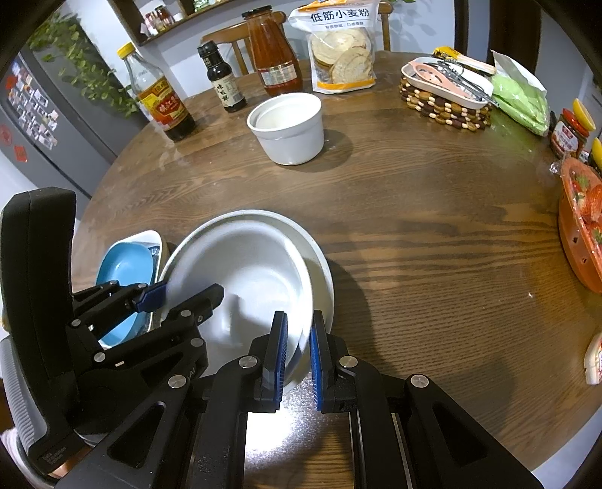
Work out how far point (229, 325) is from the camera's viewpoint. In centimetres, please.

17.6 centimetres from the camera.

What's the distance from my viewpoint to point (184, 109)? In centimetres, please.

I'd estimate 34.1 centimetres.

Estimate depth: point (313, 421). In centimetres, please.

15.0 centimetres.

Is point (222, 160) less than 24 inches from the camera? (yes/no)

yes

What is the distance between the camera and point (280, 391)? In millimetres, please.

It's about 73 millimetres away.

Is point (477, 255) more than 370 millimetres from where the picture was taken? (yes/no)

no

